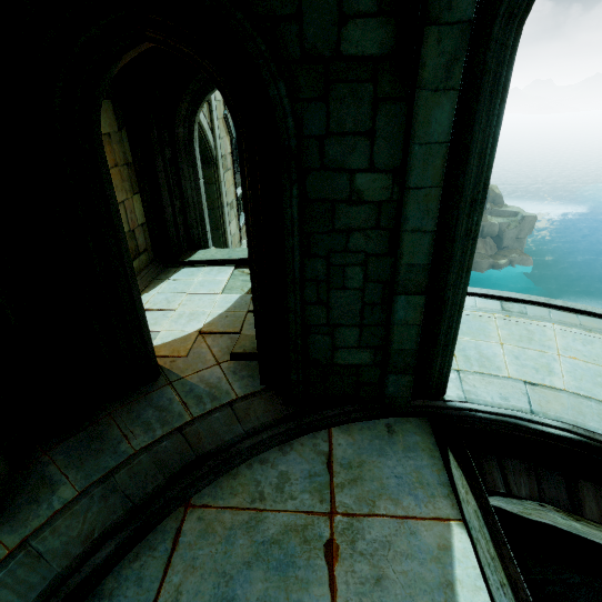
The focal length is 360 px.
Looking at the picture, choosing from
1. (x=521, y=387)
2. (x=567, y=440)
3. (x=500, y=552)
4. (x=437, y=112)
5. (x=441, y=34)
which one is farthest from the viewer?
(x=521, y=387)

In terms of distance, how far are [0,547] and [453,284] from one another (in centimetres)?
571

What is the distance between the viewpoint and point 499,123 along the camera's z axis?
11.8 feet

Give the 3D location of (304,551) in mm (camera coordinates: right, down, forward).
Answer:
(28, 2492, 3701)

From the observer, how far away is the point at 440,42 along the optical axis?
2.92m

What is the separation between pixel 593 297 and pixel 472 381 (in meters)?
57.4

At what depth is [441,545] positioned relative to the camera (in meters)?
3.74

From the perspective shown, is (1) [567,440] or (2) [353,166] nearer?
(2) [353,166]

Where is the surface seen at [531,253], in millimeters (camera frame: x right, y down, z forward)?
(44352, -9326, 69524)

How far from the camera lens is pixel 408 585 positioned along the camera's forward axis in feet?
11.3

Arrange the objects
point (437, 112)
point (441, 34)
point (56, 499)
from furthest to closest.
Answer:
point (56, 499), point (437, 112), point (441, 34)

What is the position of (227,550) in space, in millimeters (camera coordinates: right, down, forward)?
(-757, 2504, 3714)

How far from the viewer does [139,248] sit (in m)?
8.93

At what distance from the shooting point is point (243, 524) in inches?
155

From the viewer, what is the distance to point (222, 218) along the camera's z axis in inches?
552

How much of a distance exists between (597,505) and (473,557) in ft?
6.93

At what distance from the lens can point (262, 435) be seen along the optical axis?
475 centimetres

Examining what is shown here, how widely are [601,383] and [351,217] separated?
4.87 m

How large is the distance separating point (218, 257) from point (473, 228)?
730 cm

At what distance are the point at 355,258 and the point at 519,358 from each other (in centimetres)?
394

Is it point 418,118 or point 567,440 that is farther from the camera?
point 567,440

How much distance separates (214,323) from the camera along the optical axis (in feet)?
23.5

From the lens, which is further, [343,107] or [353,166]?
[353,166]
